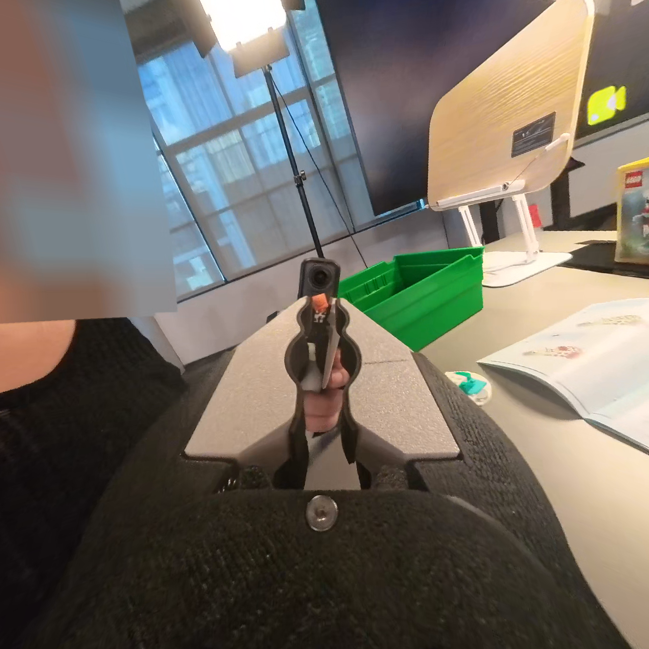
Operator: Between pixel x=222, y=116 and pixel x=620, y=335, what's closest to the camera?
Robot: Pixel x=620, y=335.
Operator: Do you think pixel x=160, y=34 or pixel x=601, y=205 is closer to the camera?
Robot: Pixel x=160, y=34.
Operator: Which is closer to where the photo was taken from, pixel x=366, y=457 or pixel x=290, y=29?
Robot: Pixel x=366, y=457.
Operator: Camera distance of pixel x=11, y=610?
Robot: 0.14 metres.
